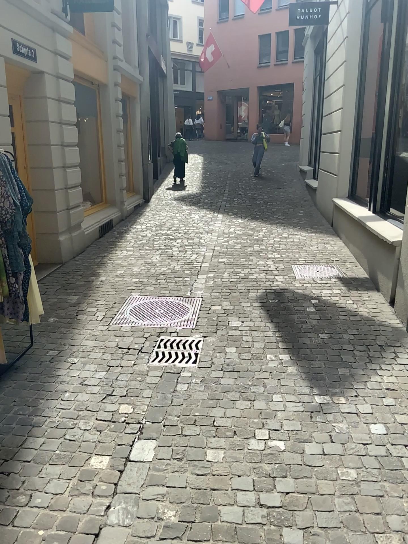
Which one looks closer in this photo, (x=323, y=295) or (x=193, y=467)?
(x=193, y=467)

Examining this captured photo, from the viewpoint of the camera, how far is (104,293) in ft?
15.8

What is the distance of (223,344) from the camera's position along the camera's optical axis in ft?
12.4

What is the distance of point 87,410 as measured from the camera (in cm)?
281

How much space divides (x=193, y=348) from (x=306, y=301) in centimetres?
156

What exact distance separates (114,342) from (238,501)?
2.02m

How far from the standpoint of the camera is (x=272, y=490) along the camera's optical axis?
2127 millimetres

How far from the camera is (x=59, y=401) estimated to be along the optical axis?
2896 millimetres

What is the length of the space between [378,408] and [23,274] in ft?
8.58

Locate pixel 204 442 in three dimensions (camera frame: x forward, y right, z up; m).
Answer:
(2.49, 0.00, -0.97)

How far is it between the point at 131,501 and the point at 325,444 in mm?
1068

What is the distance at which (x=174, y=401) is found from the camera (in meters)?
2.92

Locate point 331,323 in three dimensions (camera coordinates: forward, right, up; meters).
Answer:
(4.17, 1.18, -0.53)

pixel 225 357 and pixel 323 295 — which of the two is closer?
pixel 225 357

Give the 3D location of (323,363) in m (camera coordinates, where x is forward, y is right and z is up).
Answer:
(3.40, 0.90, -0.73)

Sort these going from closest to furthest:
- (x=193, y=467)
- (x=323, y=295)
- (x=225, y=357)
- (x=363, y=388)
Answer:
(x=193, y=467)
(x=363, y=388)
(x=225, y=357)
(x=323, y=295)

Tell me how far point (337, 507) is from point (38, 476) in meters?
1.43

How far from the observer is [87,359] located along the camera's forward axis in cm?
352

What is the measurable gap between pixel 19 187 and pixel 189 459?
2193mm

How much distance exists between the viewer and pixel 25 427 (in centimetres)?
261

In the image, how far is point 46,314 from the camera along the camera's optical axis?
4.37 meters

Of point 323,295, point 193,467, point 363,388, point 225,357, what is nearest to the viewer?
point 193,467
